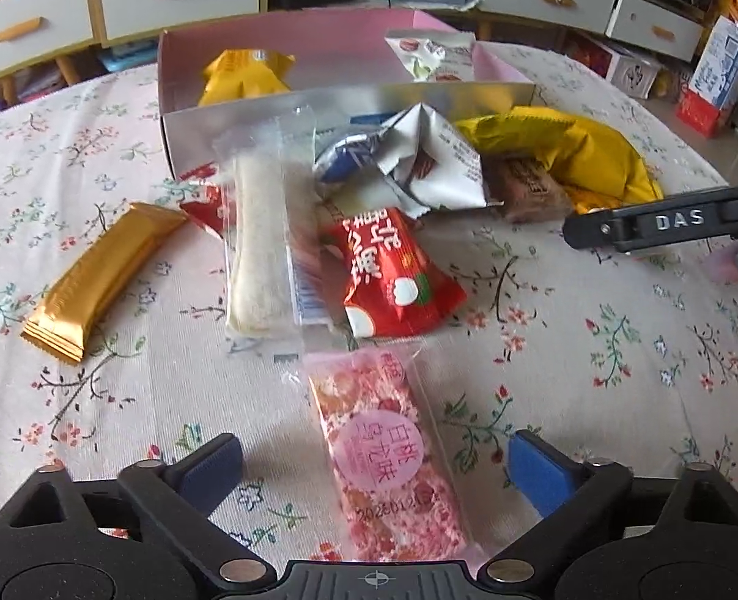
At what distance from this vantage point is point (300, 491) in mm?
151

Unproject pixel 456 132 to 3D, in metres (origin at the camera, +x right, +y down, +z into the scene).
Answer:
(0.044, -0.085, 0.218)

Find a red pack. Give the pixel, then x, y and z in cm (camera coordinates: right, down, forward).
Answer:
(396, 278), at (1.1, -0.8, 18.1)

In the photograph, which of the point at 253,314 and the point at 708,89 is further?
the point at 708,89

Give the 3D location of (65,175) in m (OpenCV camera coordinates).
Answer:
(-0.216, -0.092, 0.265)

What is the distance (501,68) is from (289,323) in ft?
0.903

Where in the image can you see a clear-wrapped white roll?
(258,247)

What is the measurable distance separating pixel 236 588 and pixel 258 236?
146 millimetres

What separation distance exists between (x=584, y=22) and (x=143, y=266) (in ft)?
4.694

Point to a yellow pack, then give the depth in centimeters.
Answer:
(244, 73), 25.3 centimeters

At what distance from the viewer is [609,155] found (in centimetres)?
25.0

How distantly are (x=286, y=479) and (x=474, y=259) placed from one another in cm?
14.0

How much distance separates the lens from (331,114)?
0.259m

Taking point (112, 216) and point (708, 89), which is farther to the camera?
point (708, 89)

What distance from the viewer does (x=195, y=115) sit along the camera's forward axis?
0.224m

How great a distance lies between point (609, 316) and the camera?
0.211 meters

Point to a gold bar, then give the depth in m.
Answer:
[103,281], 0.194 m

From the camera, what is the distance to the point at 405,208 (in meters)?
0.227

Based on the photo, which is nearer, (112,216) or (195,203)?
(195,203)

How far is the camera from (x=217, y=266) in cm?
21.8

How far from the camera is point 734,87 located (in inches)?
43.32

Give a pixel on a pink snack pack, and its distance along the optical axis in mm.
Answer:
(390, 455), 137 mm

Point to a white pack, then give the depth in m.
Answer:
(429, 55), 0.300 m
